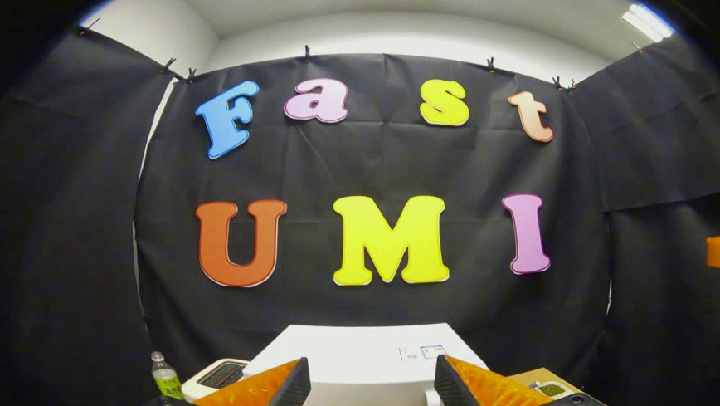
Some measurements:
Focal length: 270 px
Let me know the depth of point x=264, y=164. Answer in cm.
I'd estimate 79.1 centimeters.
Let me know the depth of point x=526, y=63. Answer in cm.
I'd estimate 92.8 centimeters.
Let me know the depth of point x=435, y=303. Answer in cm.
I'd estimate 68.4 centimeters.
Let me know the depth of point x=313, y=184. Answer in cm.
I'd estimate 78.2 centimeters.
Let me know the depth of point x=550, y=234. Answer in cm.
I'd estimate 71.1 centimeters.
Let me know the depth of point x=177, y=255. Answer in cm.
I'd estimate 67.3 centimeters.
